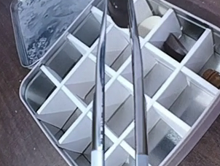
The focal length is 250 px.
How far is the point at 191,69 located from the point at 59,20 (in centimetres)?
23.1

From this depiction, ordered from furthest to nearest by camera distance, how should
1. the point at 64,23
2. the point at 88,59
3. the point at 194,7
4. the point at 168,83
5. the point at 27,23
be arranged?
the point at 27,23
the point at 64,23
the point at 194,7
the point at 88,59
the point at 168,83

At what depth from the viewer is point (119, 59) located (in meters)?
0.29

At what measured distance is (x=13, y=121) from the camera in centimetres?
34.1

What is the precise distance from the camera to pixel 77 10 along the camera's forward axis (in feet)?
1.21

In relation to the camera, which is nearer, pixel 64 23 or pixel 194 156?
pixel 194 156

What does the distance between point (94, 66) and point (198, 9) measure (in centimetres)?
14.7

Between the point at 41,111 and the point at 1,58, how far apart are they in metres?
0.20

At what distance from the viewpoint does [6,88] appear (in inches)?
14.69

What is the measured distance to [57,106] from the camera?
27.2cm

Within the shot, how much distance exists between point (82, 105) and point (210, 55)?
143 millimetres

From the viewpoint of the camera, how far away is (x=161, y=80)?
10.52 inches

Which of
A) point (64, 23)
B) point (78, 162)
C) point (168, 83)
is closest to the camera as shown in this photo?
point (168, 83)

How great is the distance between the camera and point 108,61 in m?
0.29

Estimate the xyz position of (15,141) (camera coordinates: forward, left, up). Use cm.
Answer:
(32.6, 13.3, -8.3)

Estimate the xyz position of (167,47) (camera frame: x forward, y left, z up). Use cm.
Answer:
(25.3, -6.0, 3.6)

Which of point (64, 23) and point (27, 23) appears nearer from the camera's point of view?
point (64, 23)

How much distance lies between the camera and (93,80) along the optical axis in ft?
0.94

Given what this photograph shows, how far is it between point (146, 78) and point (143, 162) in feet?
0.65

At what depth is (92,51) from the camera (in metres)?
0.26

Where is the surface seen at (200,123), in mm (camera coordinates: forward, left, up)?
(192, -74, -34)

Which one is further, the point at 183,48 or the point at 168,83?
the point at 183,48

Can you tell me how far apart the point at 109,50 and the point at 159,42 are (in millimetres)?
59
